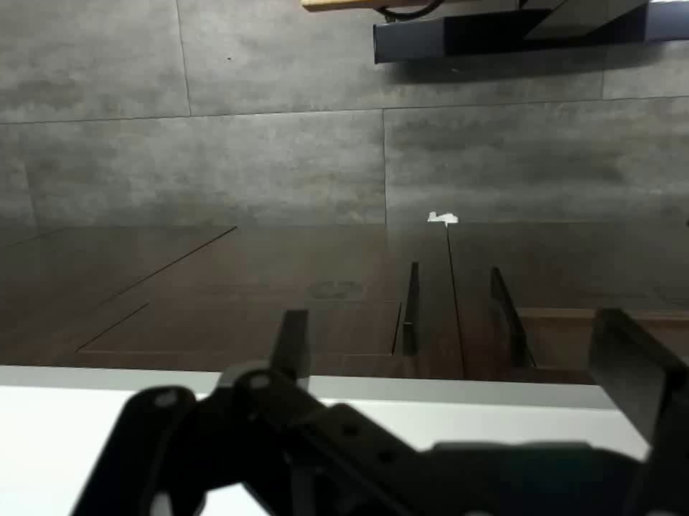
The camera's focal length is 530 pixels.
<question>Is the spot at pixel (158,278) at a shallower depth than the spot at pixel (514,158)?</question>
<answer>Yes</answer>
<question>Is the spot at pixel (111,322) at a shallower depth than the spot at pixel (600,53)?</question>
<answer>Yes</answer>
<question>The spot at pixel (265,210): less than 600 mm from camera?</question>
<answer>No</answer>
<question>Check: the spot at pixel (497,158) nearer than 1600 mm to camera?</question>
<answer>Yes</answer>
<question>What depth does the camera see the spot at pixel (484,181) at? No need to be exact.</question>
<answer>The distance from the camera to the spot at pixel (484,181) comes out to 1190 mm.</answer>
